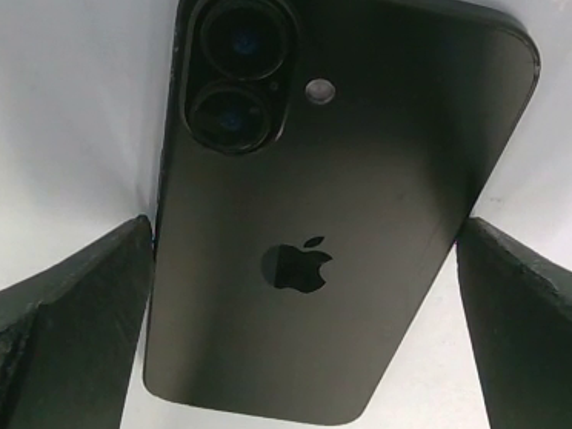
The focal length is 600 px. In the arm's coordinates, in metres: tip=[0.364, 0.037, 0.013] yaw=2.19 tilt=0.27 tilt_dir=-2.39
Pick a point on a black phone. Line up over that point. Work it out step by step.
Black phone: at (322, 237)
Going straight down, the gripper lands at: (303, 235)
Offset right in the picture ≈ 0.005 m
Offset up in the picture ≈ 0.004 m
Picture right, in the arm's axes = (cos(yaw), sin(yaw)) = (cos(2.19), sin(2.19)) = (-0.580, 0.814)
Picture up, in the arm's axes = (-sin(yaw), cos(yaw)) = (-0.814, -0.580)
Move = offset right × picture right + offset up × picture up = 0.005 × (-0.580, 0.814) + 0.004 × (-0.814, -0.580) = (-0.006, 0.002) m
Goal = tip + move = (0.364, 0.037) + (-0.006, 0.002) = (0.358, 0.039) m
Length of the move = √((-0.006)² + 0.002²) = 0.006 m
Already lined up (within 0.02 m)? 0.006 < 0.02, so yes
